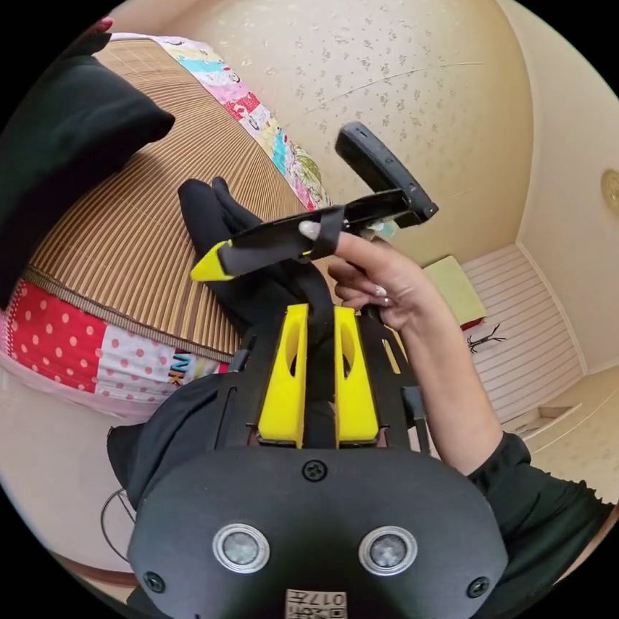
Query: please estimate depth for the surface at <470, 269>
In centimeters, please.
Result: approx. 293 centimeters
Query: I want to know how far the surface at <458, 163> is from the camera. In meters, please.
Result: approx. 1.62 meters
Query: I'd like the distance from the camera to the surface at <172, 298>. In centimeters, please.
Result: approx. 24 centimeters
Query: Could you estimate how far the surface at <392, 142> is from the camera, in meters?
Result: approx. 1.55 meters
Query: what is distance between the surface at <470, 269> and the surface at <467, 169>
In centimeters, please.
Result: approx. 189 centimeters
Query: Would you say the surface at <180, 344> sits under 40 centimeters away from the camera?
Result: yes
